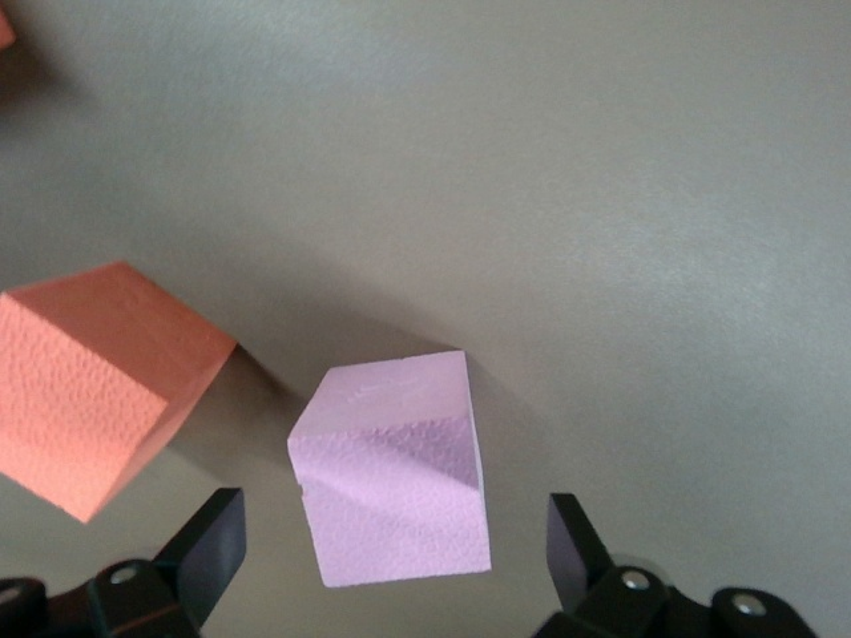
Q1. From the camera's perspective, is 'to the right of the pink block near (394, 473)' a wrong description of where the orange block near (100, 379) is?
A1. yes

Q2. Swinging the camera left or right: which one points it more at the orange block near (100, 379)?
A2. left

